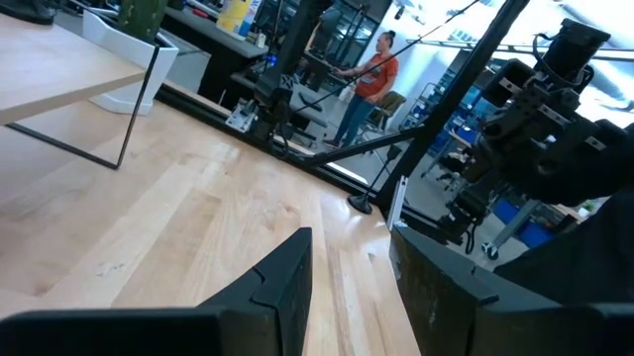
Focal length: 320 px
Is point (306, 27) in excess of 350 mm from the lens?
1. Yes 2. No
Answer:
1
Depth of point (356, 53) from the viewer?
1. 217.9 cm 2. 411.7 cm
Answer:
2
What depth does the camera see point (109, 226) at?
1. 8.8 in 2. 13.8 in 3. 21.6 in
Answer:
2
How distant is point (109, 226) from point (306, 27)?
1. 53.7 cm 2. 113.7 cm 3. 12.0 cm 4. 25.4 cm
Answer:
1
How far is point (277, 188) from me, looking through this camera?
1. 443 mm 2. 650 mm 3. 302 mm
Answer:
2
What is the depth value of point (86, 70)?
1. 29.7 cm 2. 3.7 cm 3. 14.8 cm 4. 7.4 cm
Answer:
1
